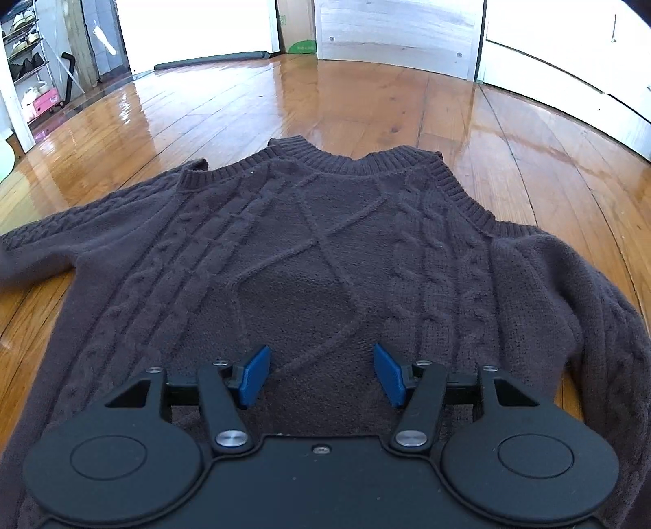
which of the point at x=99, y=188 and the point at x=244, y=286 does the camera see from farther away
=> The more distant is the point at x=99, y=188.
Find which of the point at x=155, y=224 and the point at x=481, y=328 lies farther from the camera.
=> The point at x=155, y=224 is deeper.
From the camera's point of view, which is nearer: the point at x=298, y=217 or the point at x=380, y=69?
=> The point at x=298, y=217 is closer to the camera.
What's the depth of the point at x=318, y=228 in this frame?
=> 0.214 m, roughly.
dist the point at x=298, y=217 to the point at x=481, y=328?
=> Best guess: 0.147 m.
